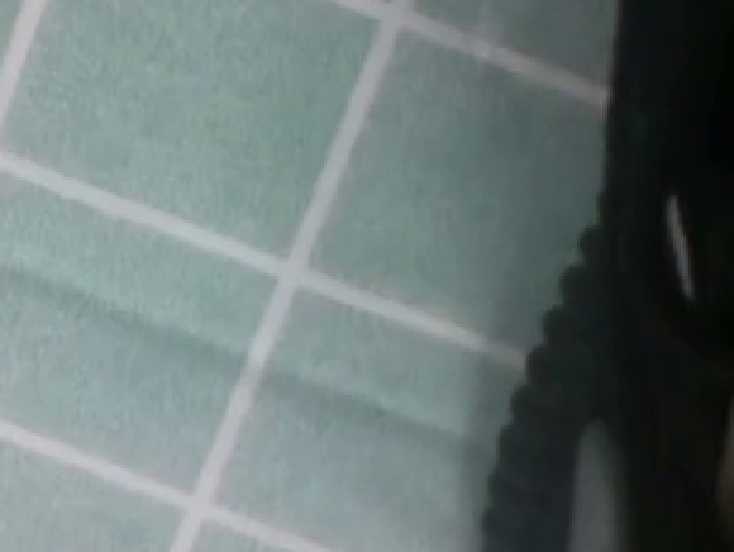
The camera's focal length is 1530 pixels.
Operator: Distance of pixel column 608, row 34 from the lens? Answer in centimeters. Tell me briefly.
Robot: The distance from the camera to pixel column 608, row 34 is 22.0 cm.
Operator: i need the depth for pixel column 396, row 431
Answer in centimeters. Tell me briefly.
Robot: The depth of pixel column 396, row 431 is 23.3 cm.
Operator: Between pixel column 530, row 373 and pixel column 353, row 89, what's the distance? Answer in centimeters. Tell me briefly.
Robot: distance from pixel column 530, row 373 to pixel column 353, row 89 is roughly 5.0 cm
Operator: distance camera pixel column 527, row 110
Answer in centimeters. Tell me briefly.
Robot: The estimated depth of pixel column 527, row 110 from the camera is 22.2 cm.
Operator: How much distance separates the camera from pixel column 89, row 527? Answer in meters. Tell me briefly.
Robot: Pixel column 89, row 527 sits 0.237 m from the camera.
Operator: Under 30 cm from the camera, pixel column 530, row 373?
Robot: Yes
